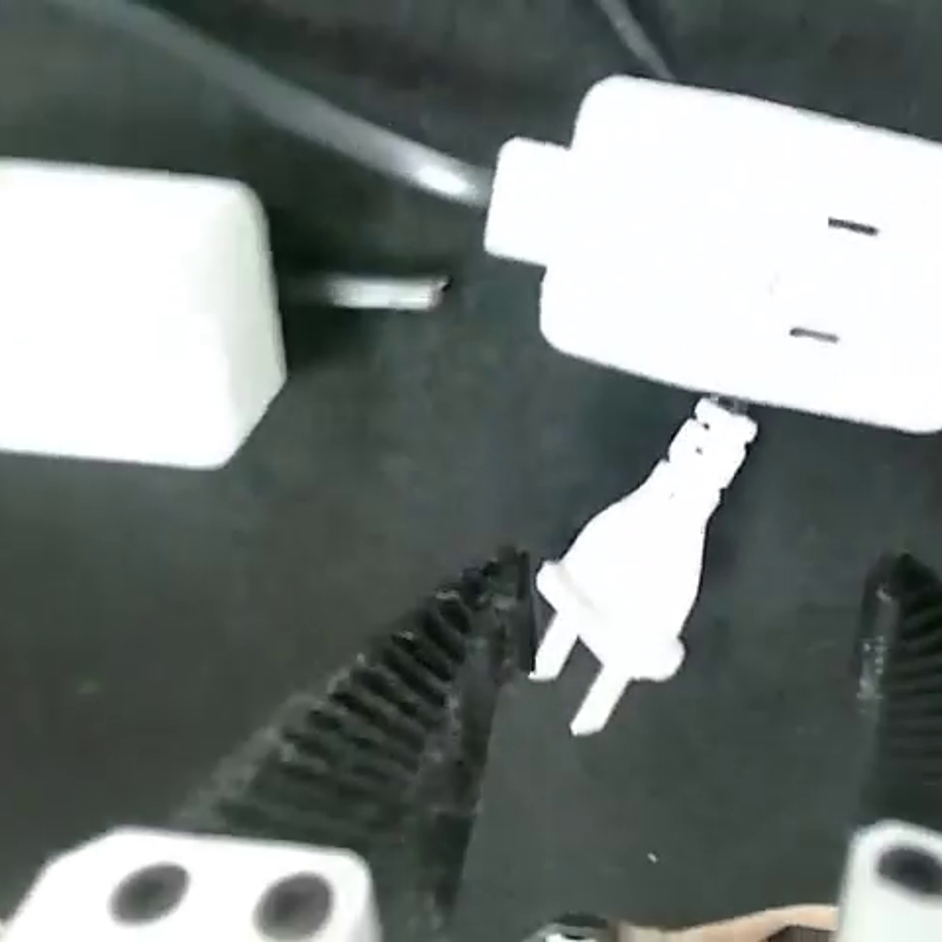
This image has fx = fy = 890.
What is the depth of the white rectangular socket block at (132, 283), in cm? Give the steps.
True size ~ 3.5 cm
Edge pixels: (132, 171), (132, 460)
Apparent size = 460 - 171 = 289 px
Depth = focal length * true size / apparent size = 890 * 3.5 / 289 = 10.8 cm
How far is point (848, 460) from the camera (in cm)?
13.6
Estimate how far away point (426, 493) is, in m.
0.14
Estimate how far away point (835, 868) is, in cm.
18.5
